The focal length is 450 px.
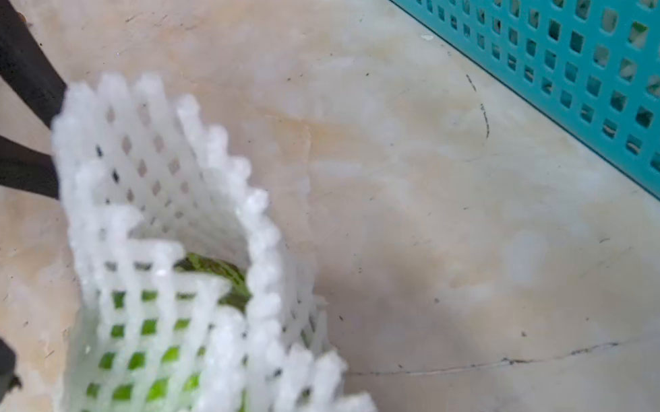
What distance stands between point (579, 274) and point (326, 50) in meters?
0.184

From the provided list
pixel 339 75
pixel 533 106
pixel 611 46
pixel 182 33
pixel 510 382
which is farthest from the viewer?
pixel 182 33

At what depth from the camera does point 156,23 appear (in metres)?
0.345

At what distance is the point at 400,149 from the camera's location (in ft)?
0.776

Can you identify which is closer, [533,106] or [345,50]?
[533,106]

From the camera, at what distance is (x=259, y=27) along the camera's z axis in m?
0.324

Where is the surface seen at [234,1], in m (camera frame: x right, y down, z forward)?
(-0.075, -0.145, 0.353)

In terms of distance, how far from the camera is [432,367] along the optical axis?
0.166 m

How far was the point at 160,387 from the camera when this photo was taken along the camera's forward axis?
0.088 m

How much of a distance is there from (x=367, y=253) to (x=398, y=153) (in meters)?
0.058

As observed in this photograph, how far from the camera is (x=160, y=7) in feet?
1.187

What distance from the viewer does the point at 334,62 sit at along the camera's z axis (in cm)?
28.8

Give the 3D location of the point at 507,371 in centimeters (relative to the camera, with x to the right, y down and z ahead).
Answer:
(5.8, 5.3, 16.5)

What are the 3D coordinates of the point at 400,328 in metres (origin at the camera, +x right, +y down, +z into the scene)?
(0.025, 0.043, 0.176)

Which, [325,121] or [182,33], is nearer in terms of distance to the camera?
[325,121]

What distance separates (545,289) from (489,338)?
2.9 centimetres

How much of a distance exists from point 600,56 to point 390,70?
0.346ft

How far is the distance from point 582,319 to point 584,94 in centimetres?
8.5

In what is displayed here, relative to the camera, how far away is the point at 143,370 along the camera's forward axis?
88 mm

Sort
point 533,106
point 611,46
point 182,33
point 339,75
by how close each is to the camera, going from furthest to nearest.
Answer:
point 182,33 → point 339,75 → point 533,106 → point 611,46

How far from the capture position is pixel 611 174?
21.9 cm

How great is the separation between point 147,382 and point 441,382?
0.354ft
